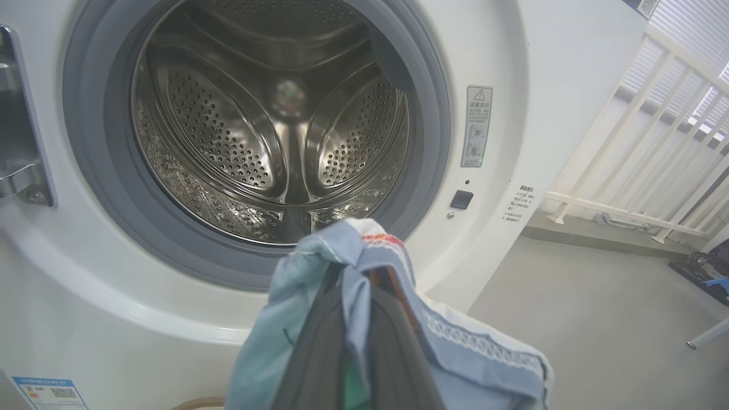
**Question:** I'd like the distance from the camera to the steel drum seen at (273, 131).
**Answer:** 21.9 inches.

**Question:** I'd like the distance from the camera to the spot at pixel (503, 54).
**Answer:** 9.3 inches.

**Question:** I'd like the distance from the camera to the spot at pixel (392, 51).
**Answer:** 9.1 inches.

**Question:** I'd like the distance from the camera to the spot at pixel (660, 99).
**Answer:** 43.8 inches.

